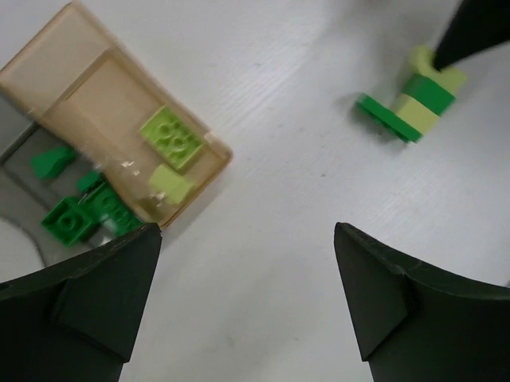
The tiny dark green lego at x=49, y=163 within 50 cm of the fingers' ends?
yes
